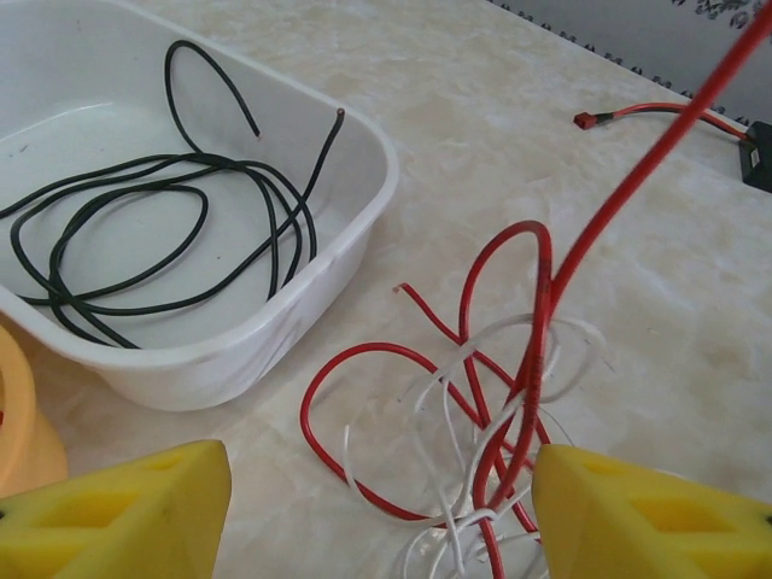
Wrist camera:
The sideways correction needed to align the end effector with the connector at [586, 121] is 159 mm right.
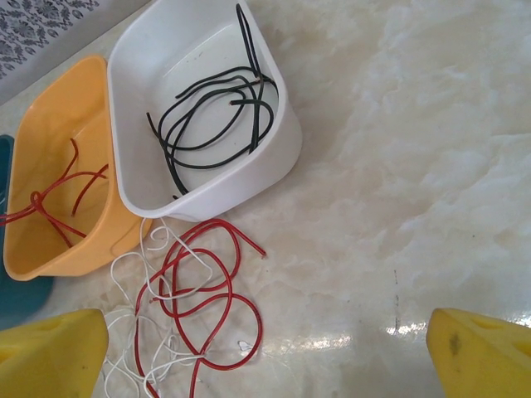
The sideways correction needed to align the end effector with the white bin at [249, 178] is 12 mm left.
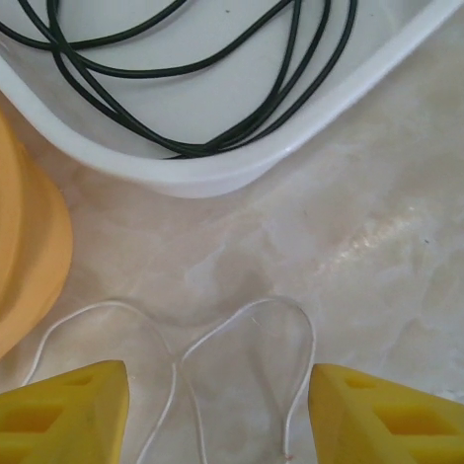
The sideways correction needed to align the end effector with the white bin at [232, 176] is 3 mm right.
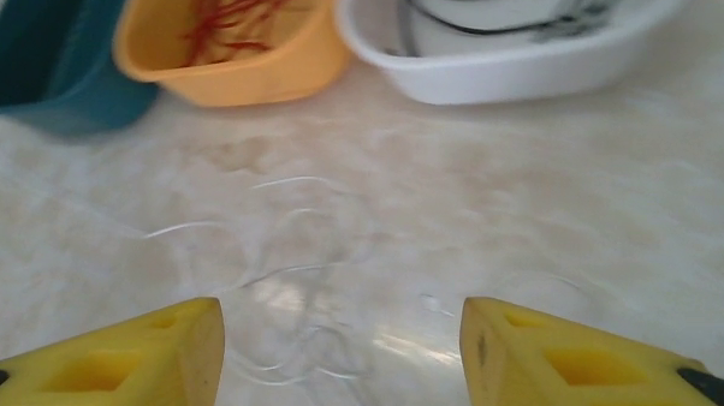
The sideways correction needed to align the end effector with the white plastic tub at [520, 72] is 84 mm right.
